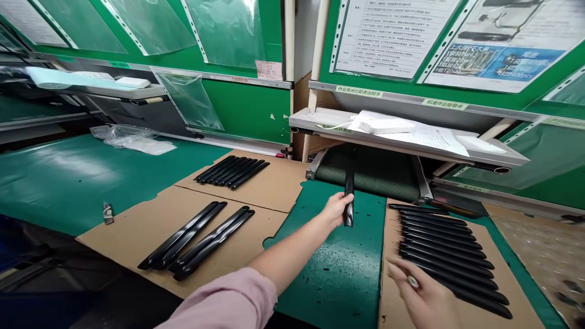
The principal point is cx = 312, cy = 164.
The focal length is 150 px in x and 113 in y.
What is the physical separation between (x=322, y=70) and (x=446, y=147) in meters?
0.444

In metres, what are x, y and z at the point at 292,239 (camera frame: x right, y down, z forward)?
(-0.042, 0.214, 0.312)

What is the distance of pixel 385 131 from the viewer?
383mm

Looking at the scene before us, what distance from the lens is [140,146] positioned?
80.7 centimetres

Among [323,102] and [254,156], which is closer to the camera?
[323,102]

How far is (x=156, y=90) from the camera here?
638 mm

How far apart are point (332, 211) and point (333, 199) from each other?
5.0 centimetres

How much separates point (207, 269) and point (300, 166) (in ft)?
1.809

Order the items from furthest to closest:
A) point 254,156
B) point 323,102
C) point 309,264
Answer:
point 254,156 → point 323,102 → point 309,264

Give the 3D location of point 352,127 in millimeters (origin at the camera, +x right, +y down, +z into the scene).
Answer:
(111, -138, 408)

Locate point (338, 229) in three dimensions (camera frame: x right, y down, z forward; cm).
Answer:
(8.6, 28.8, 48.5)

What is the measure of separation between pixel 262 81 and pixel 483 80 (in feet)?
2.031

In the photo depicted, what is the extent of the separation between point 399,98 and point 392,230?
0.567 metres

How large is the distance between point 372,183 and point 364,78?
1.589 feet

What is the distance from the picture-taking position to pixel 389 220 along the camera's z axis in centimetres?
53.6

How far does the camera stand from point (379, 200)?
608mm

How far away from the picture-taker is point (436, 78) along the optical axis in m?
0.366

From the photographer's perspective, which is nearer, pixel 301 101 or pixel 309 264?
pixel 309 264

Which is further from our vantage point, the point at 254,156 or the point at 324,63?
the point at 254,156

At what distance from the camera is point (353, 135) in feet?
1.380

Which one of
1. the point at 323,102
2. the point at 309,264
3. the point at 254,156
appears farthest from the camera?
the point at 254,156

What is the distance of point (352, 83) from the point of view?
1.429 feet

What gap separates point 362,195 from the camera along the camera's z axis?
2.050 feet
